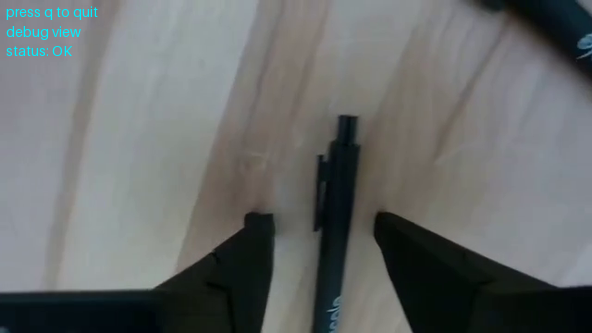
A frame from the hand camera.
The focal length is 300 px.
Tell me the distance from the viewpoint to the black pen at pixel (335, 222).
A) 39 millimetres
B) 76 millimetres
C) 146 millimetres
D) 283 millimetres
B
